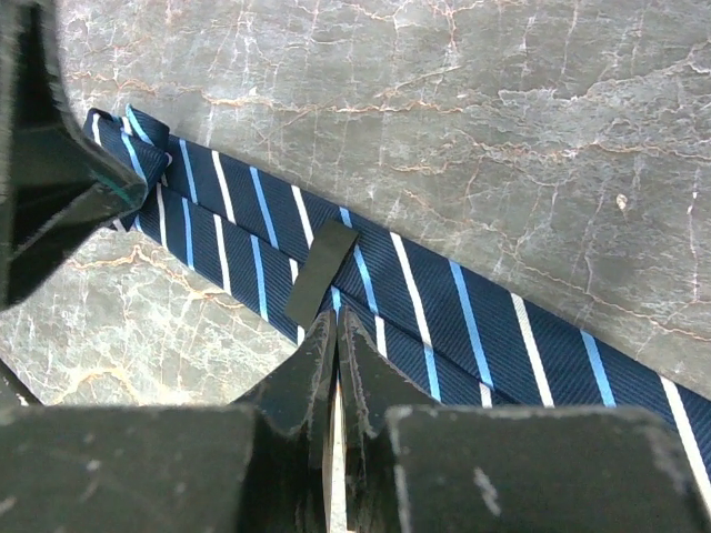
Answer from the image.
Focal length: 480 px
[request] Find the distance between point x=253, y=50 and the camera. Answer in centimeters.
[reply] 23.5
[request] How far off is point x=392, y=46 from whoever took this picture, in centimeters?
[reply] 20.5
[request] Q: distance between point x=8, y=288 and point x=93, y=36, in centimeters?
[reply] 21.3
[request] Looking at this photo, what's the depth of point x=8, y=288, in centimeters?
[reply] 14.5
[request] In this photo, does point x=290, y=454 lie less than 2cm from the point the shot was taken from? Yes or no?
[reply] no
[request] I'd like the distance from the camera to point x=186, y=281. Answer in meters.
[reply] 0.238
